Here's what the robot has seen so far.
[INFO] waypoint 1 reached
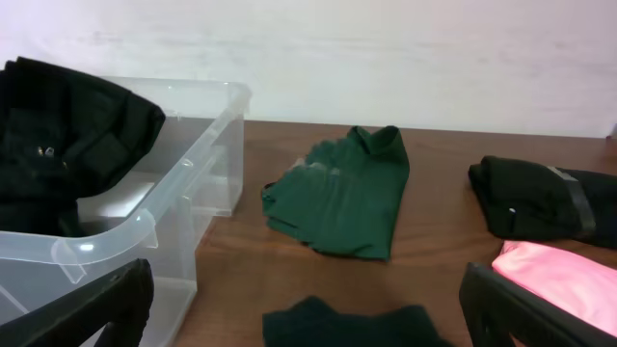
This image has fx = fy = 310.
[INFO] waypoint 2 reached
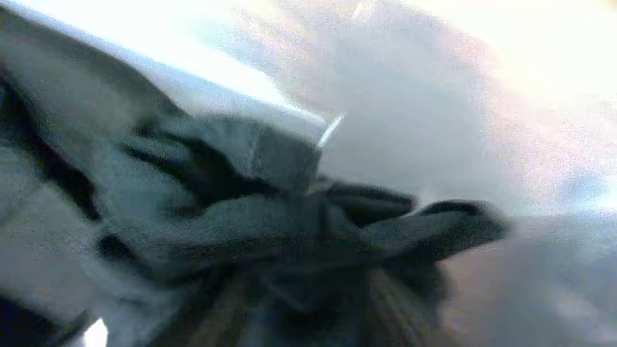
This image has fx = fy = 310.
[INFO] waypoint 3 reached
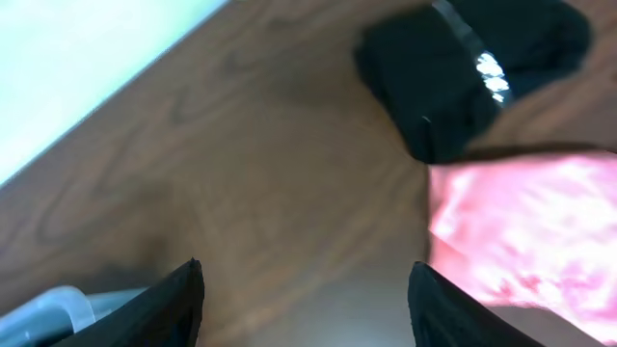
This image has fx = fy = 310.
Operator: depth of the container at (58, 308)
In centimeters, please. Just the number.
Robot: 24.0
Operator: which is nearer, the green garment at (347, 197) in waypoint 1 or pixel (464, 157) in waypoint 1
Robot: green garment at (347, 197) in waypoint 1
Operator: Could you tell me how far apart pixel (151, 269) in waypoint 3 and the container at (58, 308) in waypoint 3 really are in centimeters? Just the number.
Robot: 12.4
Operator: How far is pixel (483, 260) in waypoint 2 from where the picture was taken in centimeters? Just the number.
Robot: 19.0
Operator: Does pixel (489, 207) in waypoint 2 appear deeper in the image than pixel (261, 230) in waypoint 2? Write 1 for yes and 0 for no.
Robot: 1
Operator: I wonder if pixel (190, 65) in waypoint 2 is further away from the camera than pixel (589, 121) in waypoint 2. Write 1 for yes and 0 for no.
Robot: 0
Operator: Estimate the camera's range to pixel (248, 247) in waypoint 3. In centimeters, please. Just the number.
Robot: 34.0
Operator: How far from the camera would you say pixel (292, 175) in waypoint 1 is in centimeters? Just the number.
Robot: 34.6
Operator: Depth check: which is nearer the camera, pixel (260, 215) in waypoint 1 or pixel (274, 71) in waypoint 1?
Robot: pixel (260, 215) in waypoint 1
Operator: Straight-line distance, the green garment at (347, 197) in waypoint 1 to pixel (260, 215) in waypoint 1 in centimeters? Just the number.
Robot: 11.2
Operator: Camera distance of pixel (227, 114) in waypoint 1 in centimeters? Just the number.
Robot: 28.9
